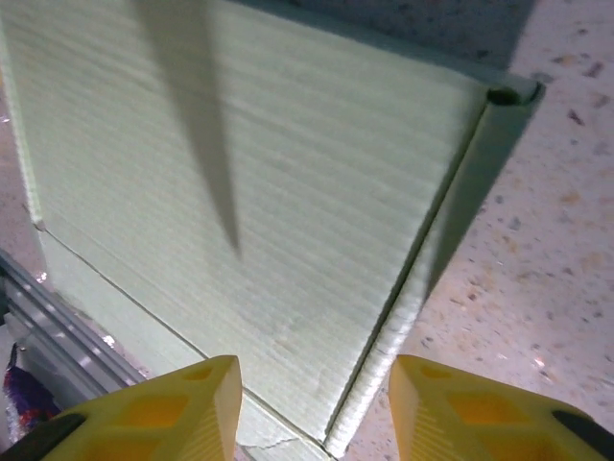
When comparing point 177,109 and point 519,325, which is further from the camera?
point 519,325

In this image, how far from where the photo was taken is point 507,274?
0.106 meters

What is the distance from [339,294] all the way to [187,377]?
0.036m

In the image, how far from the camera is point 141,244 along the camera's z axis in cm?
11.3

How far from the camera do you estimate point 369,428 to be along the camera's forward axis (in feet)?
0.503

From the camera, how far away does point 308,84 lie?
0.220ft

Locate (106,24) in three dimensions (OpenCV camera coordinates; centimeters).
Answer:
(-4.7, -4.9, 8.6)

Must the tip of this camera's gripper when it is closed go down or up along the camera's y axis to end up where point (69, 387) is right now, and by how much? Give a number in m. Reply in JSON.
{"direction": "down", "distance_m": 0.095}

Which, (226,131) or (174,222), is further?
(174,222)

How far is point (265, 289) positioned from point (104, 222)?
6.2 cm

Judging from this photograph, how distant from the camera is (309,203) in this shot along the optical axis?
7.7cm

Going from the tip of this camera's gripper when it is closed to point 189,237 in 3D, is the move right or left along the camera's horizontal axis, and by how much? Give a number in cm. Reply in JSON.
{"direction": "left", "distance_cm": 3.3}

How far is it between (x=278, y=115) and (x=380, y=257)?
34mm

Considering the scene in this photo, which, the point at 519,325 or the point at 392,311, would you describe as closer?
the point at 392,311

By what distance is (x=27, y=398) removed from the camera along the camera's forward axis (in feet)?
1.012

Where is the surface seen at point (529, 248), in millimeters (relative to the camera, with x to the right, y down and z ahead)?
(60, 4, 101)

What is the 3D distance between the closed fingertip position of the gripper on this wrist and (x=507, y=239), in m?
0.064

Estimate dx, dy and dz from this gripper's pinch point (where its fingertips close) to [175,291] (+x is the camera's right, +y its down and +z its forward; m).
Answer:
(-0.043, -0.017, 0.023)

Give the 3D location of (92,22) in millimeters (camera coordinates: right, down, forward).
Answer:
(-51, -50, 88)

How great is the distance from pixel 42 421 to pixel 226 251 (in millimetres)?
318

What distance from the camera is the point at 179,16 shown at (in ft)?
0.250

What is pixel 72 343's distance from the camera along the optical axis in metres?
0.282

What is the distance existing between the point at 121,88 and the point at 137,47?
12 millimetres

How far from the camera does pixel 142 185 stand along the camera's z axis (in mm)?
102
